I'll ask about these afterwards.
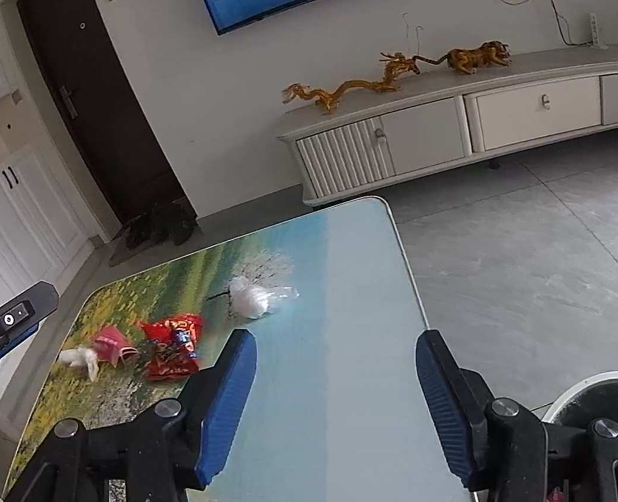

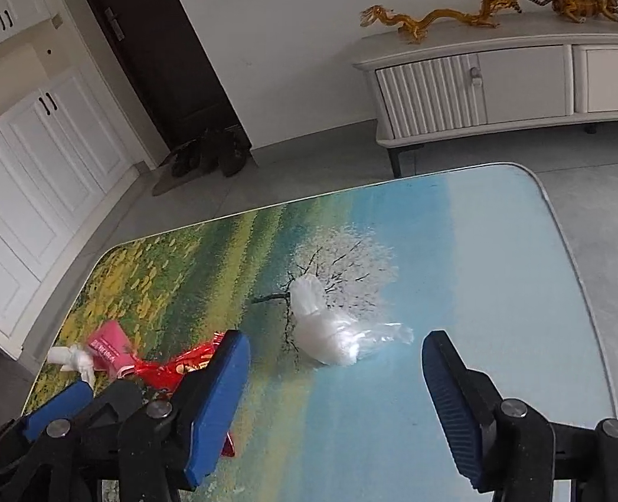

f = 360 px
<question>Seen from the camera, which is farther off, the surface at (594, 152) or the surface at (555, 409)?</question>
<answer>The surface at (594, 152)</answer>
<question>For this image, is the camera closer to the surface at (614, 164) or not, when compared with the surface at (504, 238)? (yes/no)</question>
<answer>No</answer>
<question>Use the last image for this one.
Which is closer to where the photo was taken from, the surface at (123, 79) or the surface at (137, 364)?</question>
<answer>The surface at (137, 364)</answer>
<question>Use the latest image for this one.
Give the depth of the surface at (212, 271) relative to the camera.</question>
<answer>35.6 cm</answer>
